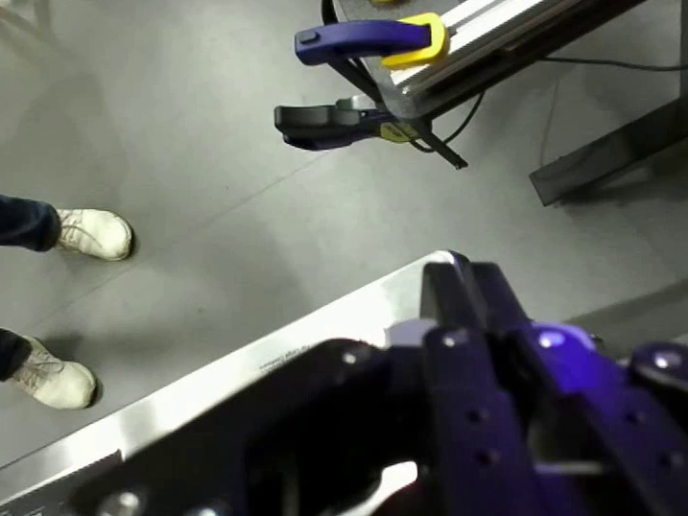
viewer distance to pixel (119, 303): 177.7 cm
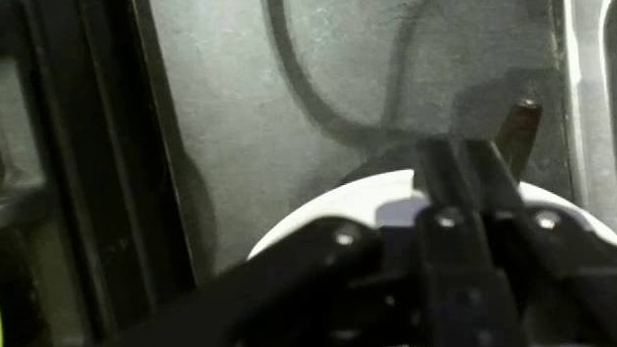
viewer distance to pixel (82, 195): 27.2 cm
